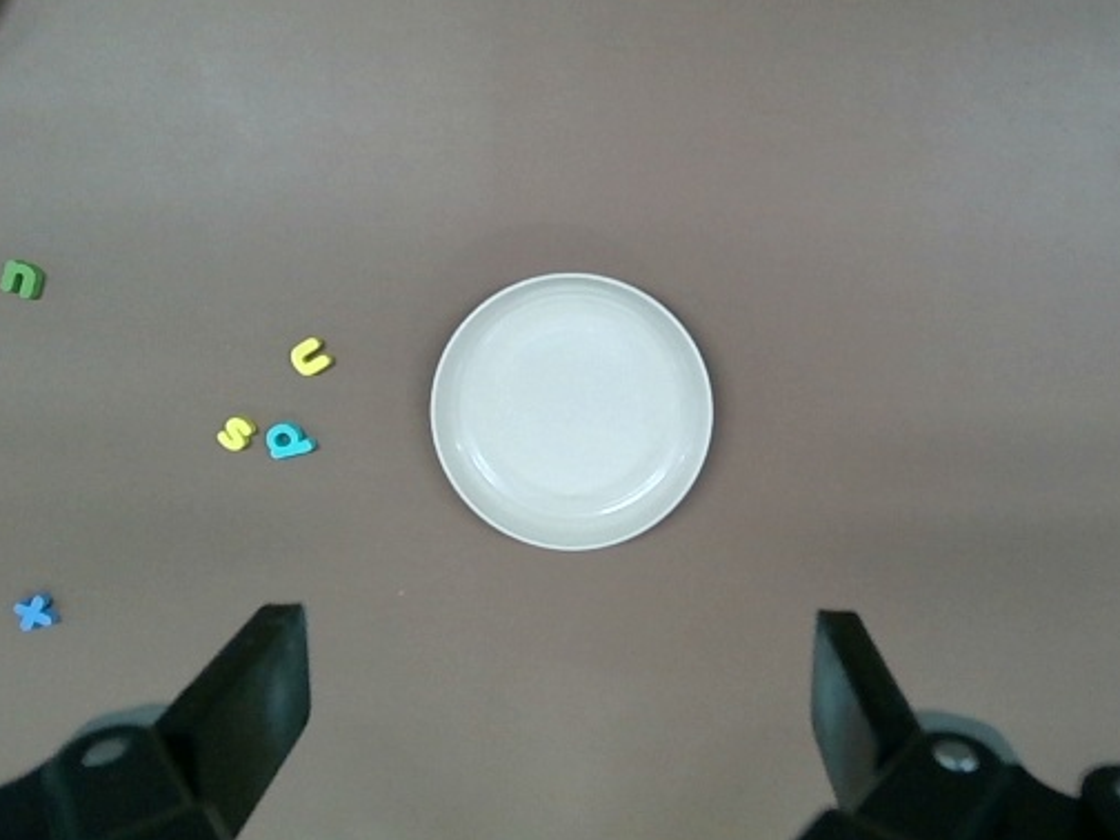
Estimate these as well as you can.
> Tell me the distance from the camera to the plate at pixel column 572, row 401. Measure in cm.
approx. 62.0 cm
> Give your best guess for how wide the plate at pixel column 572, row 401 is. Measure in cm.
approx. 19.8 cm
